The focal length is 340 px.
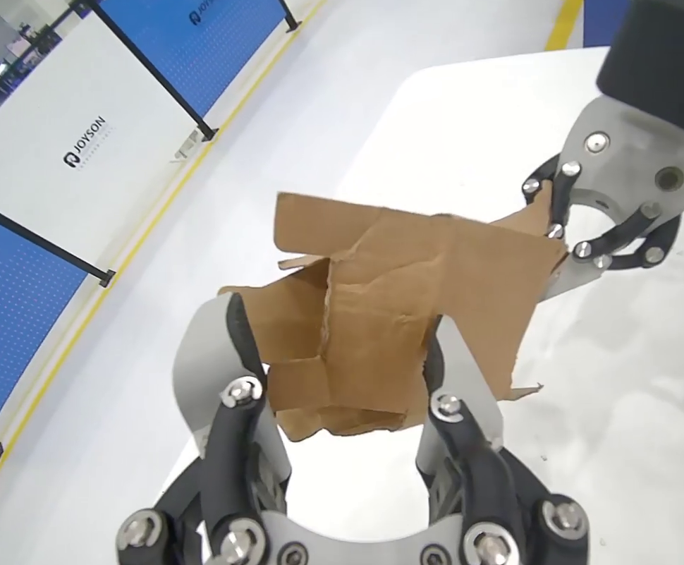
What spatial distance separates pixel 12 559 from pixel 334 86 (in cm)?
327.3

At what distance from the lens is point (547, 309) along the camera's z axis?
35.6cm

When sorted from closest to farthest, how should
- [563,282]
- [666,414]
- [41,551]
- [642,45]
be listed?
1. [642,45]
2. [563,282]
3. [666,414]
4. [41,551]

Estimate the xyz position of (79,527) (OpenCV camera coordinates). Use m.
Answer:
(-1.207, 1.105, 1.391)

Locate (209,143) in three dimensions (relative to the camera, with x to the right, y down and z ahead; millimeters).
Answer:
(-1049, -1098, 2844)

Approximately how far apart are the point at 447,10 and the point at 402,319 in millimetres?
2768

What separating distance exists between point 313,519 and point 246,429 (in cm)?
35.4

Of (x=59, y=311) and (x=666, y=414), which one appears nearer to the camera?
(x=666, y=414)

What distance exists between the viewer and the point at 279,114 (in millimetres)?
2512

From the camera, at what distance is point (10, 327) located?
2.008m

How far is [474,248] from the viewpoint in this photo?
137mm

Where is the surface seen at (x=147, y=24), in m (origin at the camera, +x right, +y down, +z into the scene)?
(-1.317, -1.743, 2.417)

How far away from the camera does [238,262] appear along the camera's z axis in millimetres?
1837

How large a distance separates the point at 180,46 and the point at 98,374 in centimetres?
235.2

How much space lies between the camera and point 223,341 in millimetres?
97

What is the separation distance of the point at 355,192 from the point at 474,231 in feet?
1.642

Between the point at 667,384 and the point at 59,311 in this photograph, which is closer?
the point at 667,384

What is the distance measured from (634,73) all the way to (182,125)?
3.132 m

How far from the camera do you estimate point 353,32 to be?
8.751 feet

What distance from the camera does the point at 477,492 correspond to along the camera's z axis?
2.49 inches

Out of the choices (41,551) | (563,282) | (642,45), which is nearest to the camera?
(642,45)

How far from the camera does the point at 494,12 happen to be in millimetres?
1960

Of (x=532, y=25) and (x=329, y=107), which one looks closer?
(x=532, y=25)
